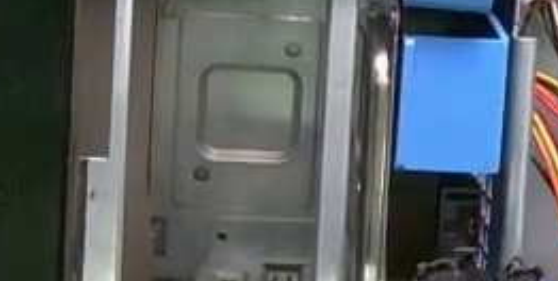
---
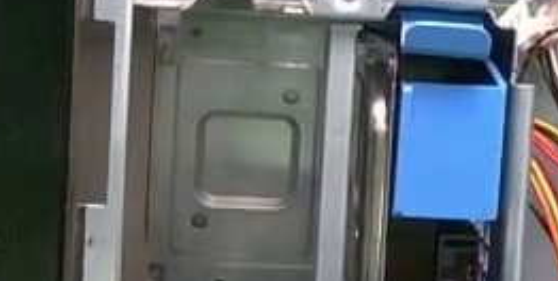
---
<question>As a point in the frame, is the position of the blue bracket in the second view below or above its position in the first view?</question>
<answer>Below</answer>
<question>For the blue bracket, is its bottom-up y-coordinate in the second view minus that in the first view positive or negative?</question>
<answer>Negative</answer>
